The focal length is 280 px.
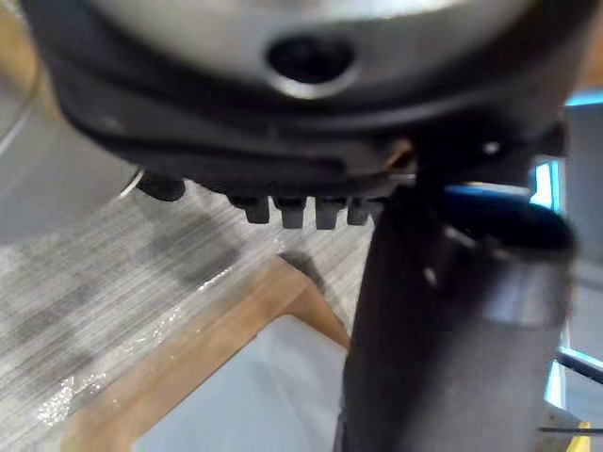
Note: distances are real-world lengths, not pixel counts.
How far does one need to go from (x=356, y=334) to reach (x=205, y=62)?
6.1 centimetres

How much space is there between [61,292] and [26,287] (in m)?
0.054

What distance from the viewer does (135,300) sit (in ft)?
2.016

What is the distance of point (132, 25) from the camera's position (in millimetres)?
41

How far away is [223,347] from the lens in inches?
20.56

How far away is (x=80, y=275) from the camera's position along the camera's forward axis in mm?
553

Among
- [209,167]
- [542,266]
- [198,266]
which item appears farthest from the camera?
[198,266]

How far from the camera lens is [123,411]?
522mm

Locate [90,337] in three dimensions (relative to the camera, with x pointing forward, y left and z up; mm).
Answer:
(590, 474, -205)

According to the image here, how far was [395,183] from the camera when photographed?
64mm

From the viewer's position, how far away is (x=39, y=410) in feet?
1.871

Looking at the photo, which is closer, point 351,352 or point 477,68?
point 477,68

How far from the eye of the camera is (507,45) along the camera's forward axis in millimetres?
40

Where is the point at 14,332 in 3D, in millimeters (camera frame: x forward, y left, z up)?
(519, 572, -175)

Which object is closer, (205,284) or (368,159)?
(368,159)

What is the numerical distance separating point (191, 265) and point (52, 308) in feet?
0.864

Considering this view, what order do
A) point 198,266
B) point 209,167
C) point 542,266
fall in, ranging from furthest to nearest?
1. point 198,266
2. point 209,167
3. point 542,266

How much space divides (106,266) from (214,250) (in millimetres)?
212

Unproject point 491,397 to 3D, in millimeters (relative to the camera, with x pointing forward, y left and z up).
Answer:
(47, -30, -27)

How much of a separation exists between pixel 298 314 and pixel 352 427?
45.7 centimetres

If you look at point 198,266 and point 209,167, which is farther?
point 198,266

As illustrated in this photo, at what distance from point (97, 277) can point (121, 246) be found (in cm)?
7.7

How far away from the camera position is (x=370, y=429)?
2.38 inches
